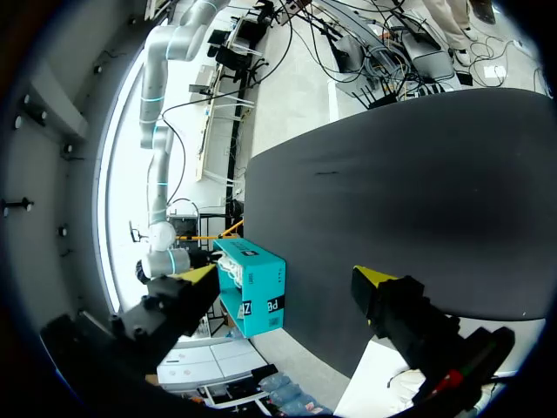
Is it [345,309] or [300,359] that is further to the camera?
[300,359]

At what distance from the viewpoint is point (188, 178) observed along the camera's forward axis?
2.934 metres

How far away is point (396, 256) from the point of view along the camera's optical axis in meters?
0.291

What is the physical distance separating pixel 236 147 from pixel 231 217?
136.9cm

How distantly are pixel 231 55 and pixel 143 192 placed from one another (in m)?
2.833

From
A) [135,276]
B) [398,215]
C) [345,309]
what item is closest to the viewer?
[398,215]

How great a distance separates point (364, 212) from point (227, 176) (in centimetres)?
334.0

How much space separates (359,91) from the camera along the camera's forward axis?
0.924m

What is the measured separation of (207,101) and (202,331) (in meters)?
4.315

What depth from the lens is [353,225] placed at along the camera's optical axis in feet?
1.257

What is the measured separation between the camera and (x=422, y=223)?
252 mm

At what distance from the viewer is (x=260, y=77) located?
2.743 m

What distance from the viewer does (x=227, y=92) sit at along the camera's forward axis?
3.180 meters

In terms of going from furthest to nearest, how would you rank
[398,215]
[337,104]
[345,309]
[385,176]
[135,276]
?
[135,276] > [337,104] > [345,309] > [385,176] > [398,215]

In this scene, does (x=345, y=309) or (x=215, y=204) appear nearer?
(x=345, y=309)

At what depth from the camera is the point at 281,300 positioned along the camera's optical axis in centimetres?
58.5

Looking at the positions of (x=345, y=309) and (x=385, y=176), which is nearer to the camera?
(x=385, y=176)

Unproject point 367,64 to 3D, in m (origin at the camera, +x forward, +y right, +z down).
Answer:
(0.746, 0.495, -0.821)

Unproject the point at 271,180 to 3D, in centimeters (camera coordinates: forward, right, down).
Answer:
(70.2, -4.5, -9.3)

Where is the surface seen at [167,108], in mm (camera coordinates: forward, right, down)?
(2591, -2166, -1813)

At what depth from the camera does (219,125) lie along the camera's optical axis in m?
3.254

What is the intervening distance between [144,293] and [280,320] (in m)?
3.339

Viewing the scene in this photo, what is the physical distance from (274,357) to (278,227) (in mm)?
2660
